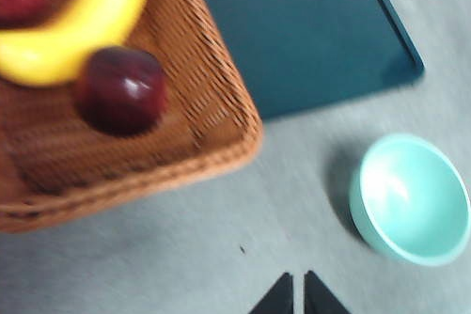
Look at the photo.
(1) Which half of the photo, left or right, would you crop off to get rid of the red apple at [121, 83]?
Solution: left
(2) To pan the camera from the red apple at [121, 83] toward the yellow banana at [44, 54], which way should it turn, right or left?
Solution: left
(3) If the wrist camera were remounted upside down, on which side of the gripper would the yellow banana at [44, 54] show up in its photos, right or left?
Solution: right
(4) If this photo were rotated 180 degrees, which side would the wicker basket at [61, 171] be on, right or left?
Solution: right
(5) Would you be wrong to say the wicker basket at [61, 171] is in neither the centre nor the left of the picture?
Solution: yes
